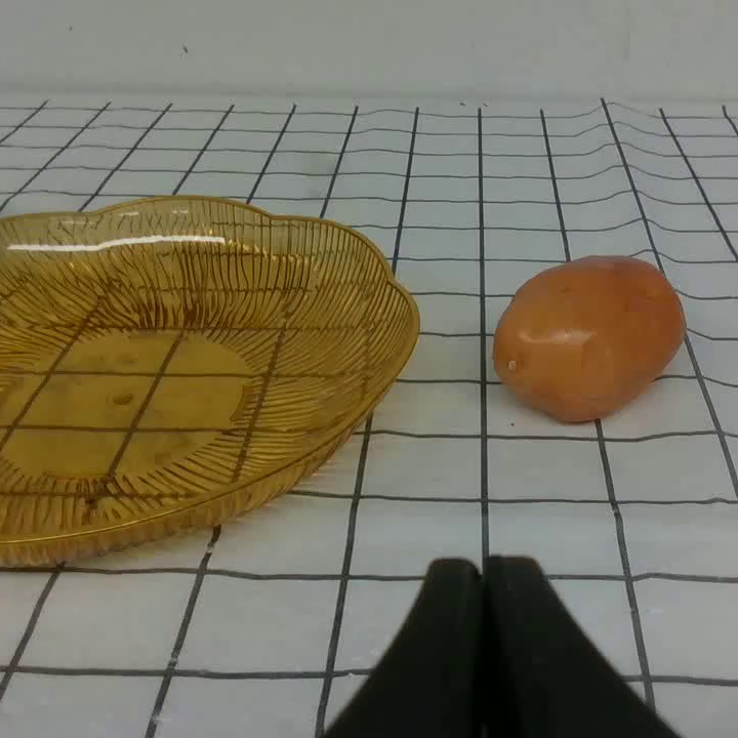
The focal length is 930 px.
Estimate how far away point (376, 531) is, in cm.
33.0
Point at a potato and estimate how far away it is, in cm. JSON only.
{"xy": [588, 338], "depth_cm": 35.6}
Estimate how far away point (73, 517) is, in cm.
33.4
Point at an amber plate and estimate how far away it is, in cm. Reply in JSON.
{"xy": [353, 309], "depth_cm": 42.6}
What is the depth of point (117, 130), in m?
0.668
